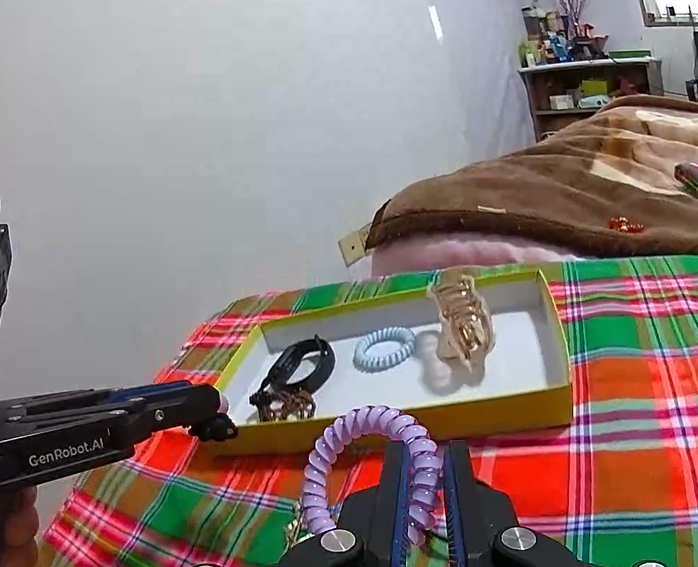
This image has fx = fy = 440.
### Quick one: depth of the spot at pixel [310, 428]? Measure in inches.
The depth of the spot at pixel [310, 428] is 11 in.

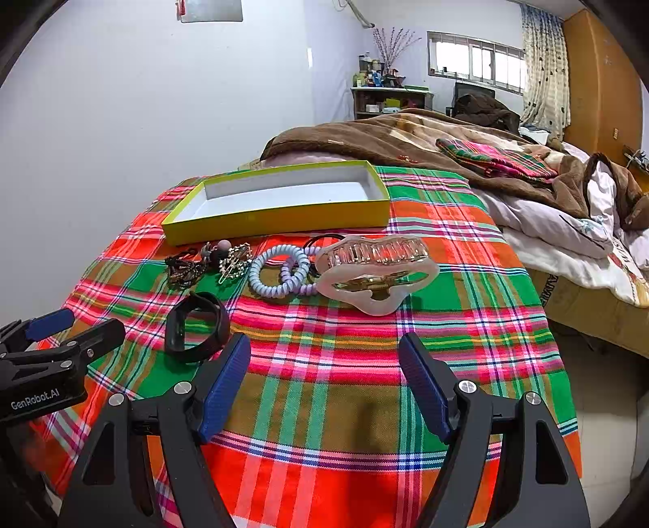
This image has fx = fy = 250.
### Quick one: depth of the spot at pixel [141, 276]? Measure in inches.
The depth of the spot at pixel [141, 276] is 10 in.

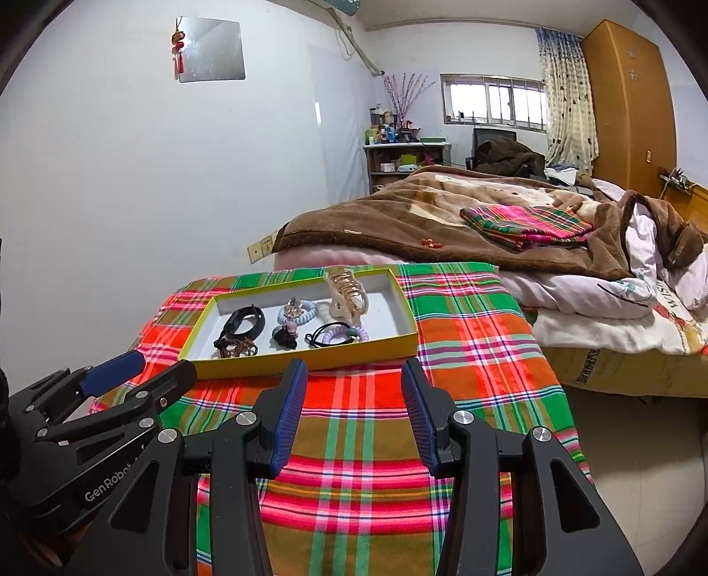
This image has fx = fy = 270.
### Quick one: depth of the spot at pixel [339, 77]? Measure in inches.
The depth of the spot at pixel [339, 77] is 65 in.

